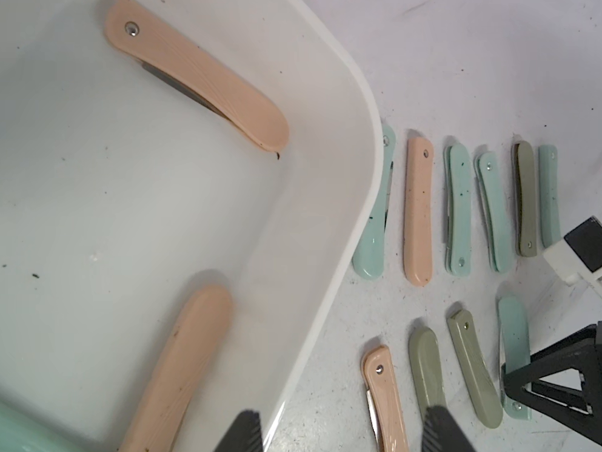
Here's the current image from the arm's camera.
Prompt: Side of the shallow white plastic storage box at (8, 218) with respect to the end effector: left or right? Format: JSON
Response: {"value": "left"}

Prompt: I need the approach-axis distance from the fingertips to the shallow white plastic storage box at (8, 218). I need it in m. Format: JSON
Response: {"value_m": 0.077}

